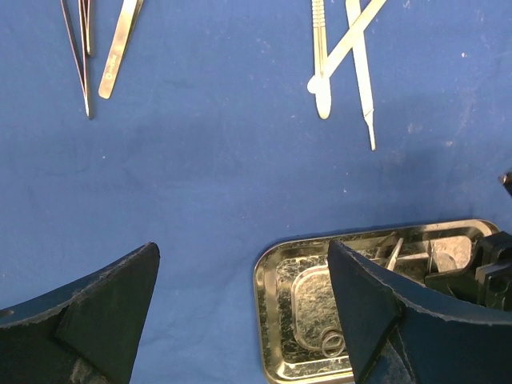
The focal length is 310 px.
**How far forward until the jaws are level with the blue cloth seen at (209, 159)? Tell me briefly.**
Around 4.5 inches forward.

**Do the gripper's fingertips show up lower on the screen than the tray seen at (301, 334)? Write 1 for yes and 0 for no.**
0.

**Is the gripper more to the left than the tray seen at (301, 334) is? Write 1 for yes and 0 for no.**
1

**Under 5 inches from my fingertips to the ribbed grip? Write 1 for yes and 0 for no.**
0

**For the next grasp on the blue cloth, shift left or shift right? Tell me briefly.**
Hmm, left.

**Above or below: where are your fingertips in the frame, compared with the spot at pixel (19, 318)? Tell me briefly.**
The fingertips appear above the spot at pixel (19, 318) in the frame.

